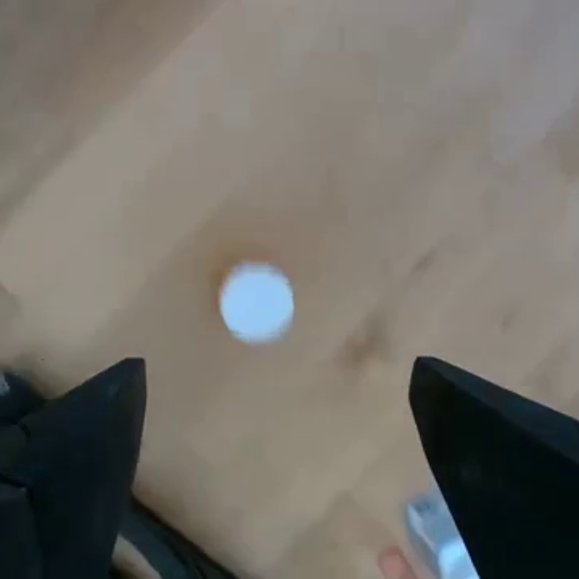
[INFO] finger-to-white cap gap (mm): 212
